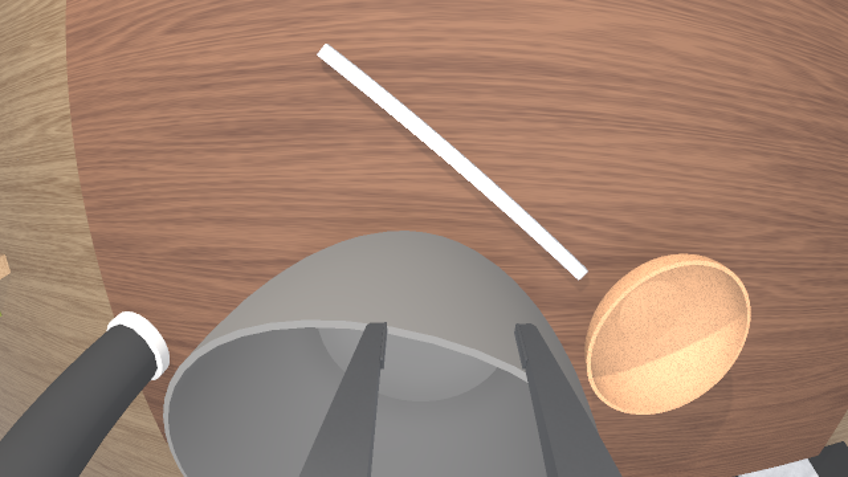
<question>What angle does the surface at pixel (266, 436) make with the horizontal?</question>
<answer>81 degrees</answer>
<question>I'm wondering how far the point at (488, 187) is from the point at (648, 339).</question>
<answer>0.217 metres</answer>
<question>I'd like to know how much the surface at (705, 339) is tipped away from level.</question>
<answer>48 degrees</answer>
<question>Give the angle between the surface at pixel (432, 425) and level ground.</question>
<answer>70 degrees</answer>
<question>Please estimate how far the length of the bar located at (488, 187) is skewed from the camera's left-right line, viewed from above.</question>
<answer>40 degrees</answer>
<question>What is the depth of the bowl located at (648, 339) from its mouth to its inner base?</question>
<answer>0.055 metres</answer>
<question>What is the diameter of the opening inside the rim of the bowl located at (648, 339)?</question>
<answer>0.147 metres</answer>
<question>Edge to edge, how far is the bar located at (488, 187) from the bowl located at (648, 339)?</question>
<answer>0.025 metres</answer>
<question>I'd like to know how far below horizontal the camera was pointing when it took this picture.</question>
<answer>68 degrees</answer>
